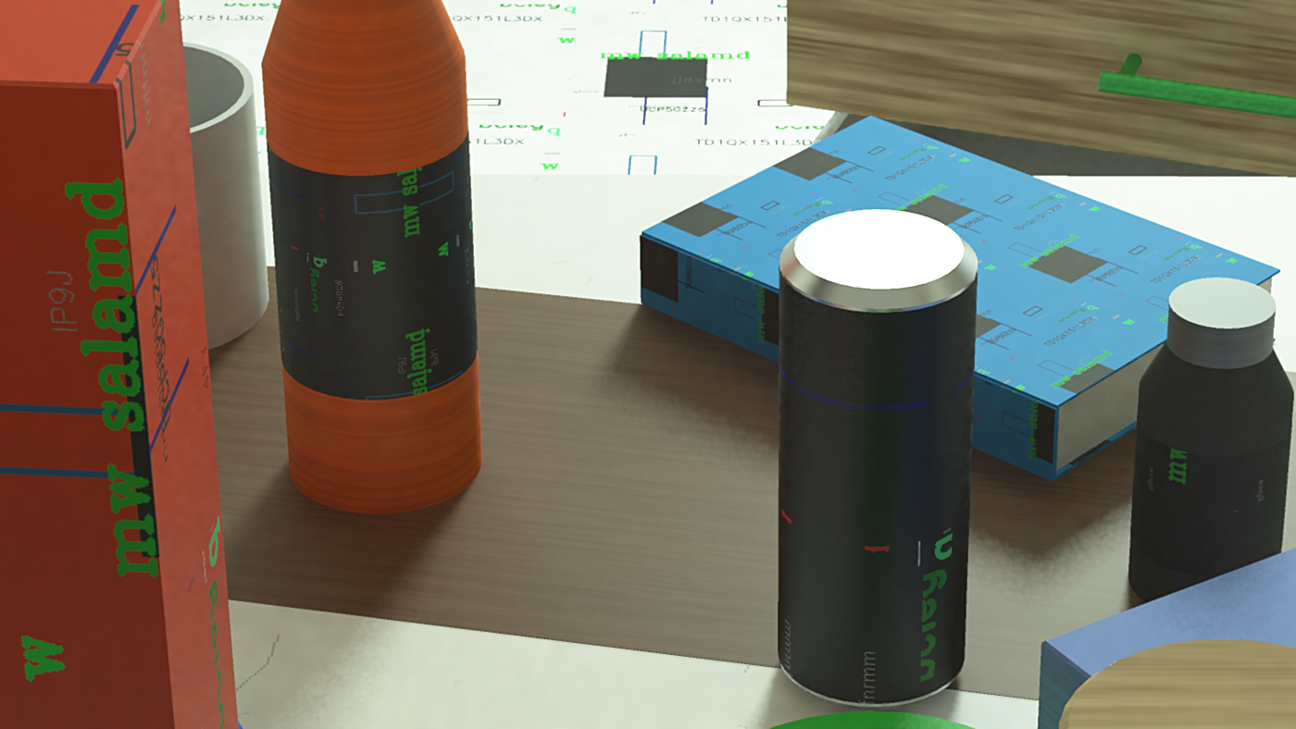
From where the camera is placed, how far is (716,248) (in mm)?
1241

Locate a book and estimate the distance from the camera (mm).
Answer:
(1036, 278), 1220 mm

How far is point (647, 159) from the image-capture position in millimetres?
3163

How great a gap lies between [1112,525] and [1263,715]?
0.32 meters

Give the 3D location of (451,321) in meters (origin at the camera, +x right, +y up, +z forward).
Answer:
(-0.059, 0.013, 1.130)

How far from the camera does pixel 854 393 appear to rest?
39.43 inches

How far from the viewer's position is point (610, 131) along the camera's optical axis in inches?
126.40

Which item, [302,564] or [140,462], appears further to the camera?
[302,564]

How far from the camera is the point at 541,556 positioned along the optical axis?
1.13 m

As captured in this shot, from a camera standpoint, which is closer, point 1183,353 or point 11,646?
point 11,646

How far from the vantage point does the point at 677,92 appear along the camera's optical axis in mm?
3276

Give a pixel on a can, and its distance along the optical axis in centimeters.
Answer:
(875,457), 101.0 centimeters

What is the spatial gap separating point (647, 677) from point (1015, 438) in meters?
0.16

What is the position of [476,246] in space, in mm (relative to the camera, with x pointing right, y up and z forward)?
(-59, 41, 1303)

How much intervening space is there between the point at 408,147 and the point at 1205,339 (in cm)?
23.5

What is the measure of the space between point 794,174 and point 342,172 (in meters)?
0.24

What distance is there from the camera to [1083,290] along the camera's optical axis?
3.977 ft

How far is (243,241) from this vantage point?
1237 mm

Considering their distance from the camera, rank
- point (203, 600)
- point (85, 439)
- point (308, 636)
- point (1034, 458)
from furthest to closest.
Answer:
point (1034, 458)
point (308, 636)
point (203, 600)
point (85, 439)
